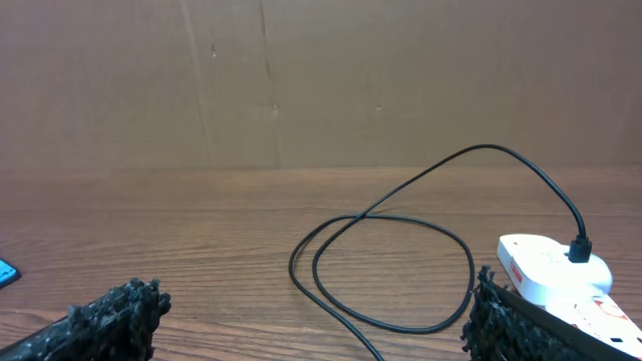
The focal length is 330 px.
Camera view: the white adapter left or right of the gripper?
I'm going with right.

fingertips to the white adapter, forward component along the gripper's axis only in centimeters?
13 cm in the pointing direction.

